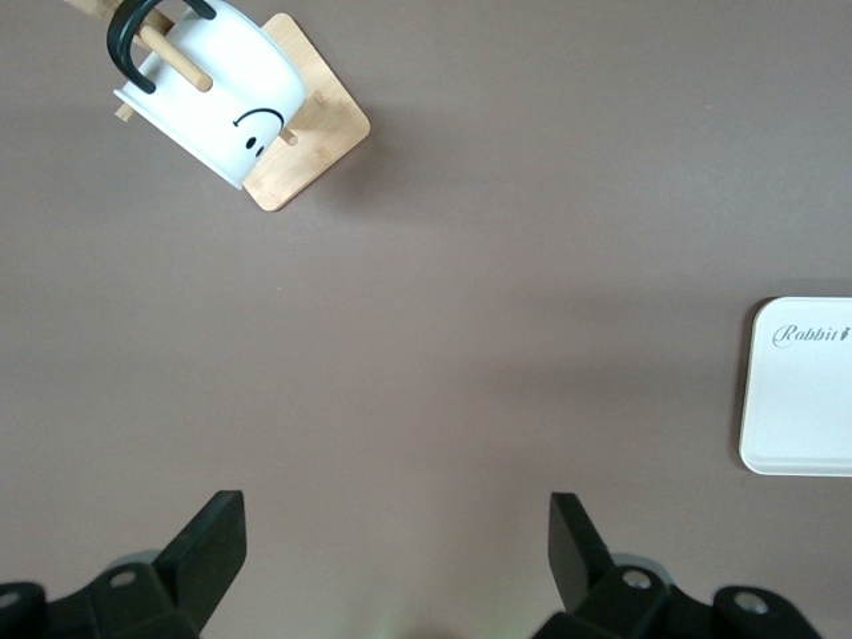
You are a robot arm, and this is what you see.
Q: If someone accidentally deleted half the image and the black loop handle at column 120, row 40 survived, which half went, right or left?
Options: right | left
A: right
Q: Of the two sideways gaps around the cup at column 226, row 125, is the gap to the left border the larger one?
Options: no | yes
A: no
